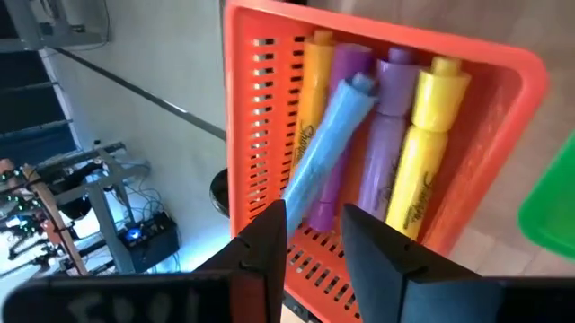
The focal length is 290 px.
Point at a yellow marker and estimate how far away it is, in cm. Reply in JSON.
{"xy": [444, 83], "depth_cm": 11.1}
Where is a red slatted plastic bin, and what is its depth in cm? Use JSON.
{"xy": [268, 25], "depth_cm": 13.3}
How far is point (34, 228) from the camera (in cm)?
250.4
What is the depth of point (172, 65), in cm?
179.2
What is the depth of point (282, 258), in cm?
9.0
